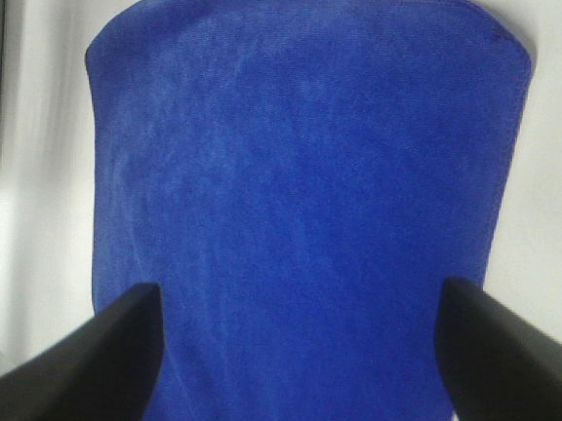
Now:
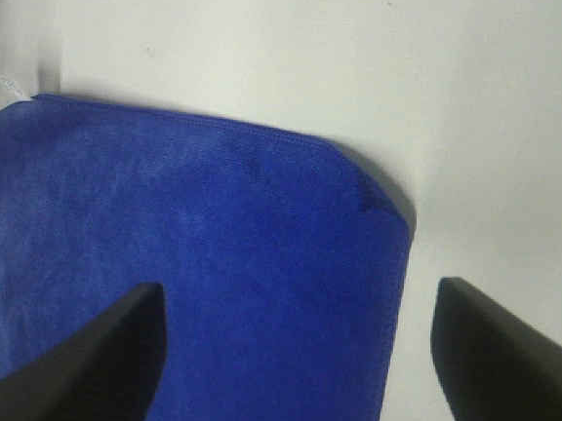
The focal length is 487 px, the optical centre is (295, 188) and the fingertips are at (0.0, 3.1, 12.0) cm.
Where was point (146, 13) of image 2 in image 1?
out of view
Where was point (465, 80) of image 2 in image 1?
out of view
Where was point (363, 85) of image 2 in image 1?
out of view
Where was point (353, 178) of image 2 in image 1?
[477, 25]
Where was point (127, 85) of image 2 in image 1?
out of view
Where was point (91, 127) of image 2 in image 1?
[214, 14]
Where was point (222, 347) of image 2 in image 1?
[341, 195]
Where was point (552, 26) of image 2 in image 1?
out of view
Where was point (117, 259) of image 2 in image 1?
[239, 132]
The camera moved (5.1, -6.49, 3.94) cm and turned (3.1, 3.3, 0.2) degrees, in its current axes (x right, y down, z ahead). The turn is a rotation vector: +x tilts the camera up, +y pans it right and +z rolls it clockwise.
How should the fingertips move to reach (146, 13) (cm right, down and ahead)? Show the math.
Match in image 1: out of view, so can't triangulate
Estimated depth ~ 27.7 cm
Right of the camera = (x - centre x) * depth / focal length = (146 - 295) * 27.7 / 487 = -8.5 cm
Down from the camera = (y - centre y) * depth / focal length = (13 - 188) * 27.7 / 487 = -10.0 cm
From the fingertips = (right, down, depth) - fingertips = (-8.5, -10.0, 27.7) - (0.0, 3.1, 12.0) = (-8.5, -13.1, 15.7) cm
Between the fingers? no
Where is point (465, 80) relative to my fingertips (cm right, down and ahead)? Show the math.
Match in image 1: out of view, so can't triangulate
Estimated depth ~ 19.5 cm
Right of the camera = (x - centre x) * depth / focal length = (465 - 295) * 19.5 / 487 = 6.8 cm
Down from the camera = (y - centre y) * depth / focal length = (80 - 188) * 19.5 / 487 = -4.3 cm
From the fingertips = (right, down, depth) - fingertips = (6.8, -4.3, 19.5) - (0.0, 3.1, 12.0) = (6.8, -7.4, 7.5) cm
Between the fingers? no
